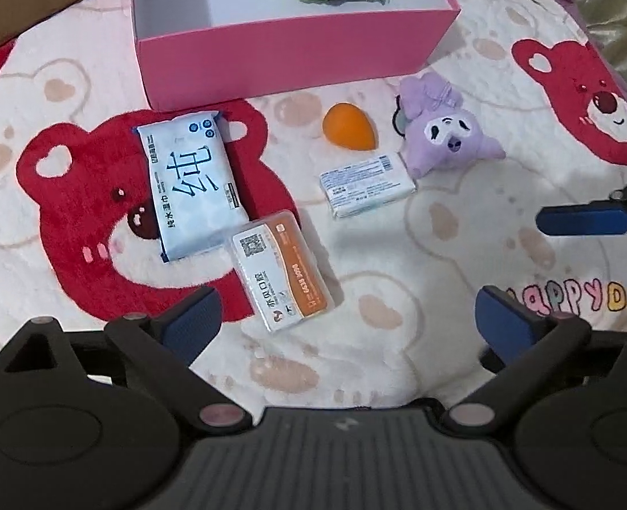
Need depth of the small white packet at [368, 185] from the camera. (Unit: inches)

Around 14.6 inches.

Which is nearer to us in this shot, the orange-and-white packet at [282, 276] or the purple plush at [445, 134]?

The orange-and-white packet is in front.

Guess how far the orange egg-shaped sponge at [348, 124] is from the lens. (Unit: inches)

Depth: 14.5 inches.

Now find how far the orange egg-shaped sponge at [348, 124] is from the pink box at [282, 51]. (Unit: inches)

Looks like 3.5 inches.

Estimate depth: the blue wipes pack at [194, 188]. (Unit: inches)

About 13.4 inches.

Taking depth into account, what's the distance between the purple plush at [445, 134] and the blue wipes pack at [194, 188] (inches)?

It's about 9.2 inches.

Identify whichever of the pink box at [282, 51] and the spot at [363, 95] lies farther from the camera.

Probably the spot at [363, 95].

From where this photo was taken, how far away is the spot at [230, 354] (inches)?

I'd estimate 12.9 inches.

